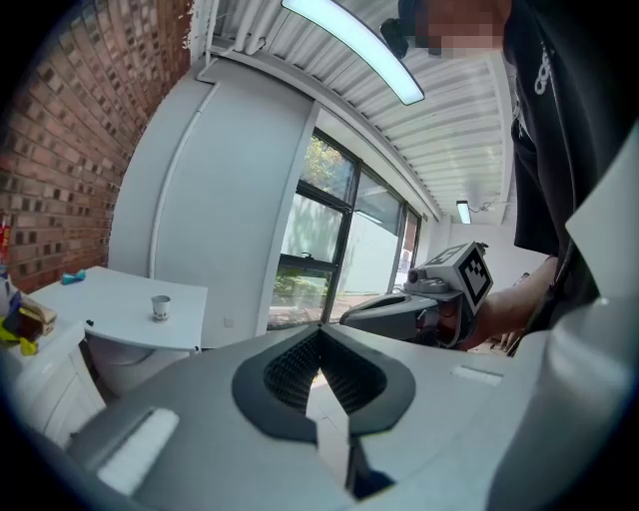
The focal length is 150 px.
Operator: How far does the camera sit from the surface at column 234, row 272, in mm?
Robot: 1102 mm
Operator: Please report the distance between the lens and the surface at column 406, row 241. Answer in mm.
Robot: 3156 mm
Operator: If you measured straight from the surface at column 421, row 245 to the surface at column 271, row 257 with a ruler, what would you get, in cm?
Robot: 366.0 cm
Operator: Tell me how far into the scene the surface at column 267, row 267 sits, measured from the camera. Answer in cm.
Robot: 122.4 cm
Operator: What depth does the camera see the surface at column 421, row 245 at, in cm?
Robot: 335.7 cm
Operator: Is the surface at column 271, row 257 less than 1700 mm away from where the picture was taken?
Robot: yes
